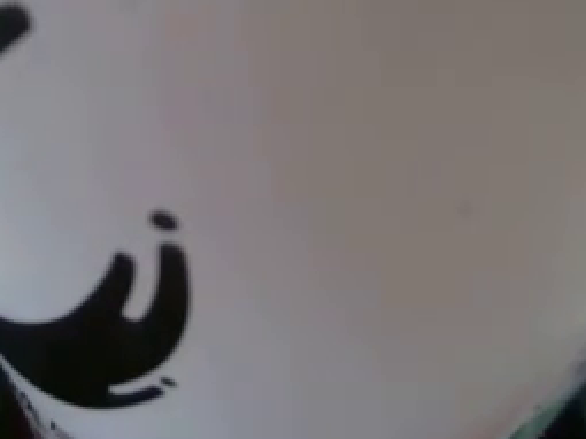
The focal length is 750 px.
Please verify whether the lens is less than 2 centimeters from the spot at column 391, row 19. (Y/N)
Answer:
N
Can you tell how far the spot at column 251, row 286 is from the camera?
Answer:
5.5 centimeters
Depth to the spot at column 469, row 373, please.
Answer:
6.2 centimeters
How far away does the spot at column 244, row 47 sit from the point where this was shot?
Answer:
4.4 centimeters
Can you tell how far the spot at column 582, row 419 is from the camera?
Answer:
8.0 centimeters
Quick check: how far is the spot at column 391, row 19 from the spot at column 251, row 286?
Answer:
2.2 centimeters
